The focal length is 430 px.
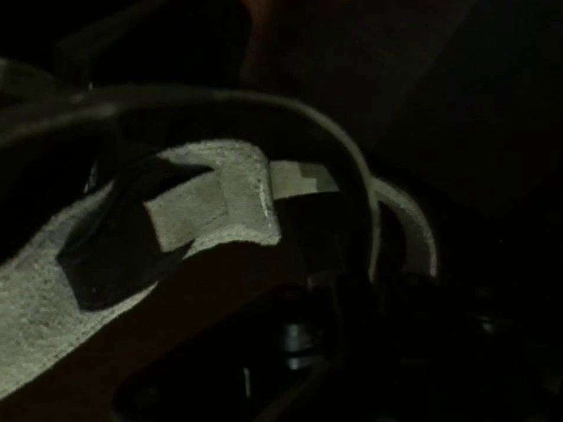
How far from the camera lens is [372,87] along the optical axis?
14.92 inches

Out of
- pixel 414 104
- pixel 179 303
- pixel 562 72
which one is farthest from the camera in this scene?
pixel 414 104

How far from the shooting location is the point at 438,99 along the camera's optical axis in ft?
1.20

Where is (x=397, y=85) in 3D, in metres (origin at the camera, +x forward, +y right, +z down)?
(0.370, 0.100, -0.108)

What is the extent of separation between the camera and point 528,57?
1.056 ft

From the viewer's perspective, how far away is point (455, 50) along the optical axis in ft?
1.10

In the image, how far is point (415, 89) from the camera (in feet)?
1.20

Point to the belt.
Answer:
(20, 317)

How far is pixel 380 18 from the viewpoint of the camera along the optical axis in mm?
341

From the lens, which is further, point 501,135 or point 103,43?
point 501,135

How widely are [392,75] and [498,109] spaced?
90 millimetres

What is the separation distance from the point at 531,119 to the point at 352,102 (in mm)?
147

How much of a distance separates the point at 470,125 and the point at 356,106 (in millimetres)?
99

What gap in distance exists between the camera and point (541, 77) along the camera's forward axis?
0.33m

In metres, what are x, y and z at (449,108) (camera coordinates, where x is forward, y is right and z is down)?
(0.367, 0.143, -0.088)

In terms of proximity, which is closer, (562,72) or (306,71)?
(562,72)

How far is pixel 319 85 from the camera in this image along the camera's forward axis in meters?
0.40

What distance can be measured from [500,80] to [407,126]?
82 millimetres
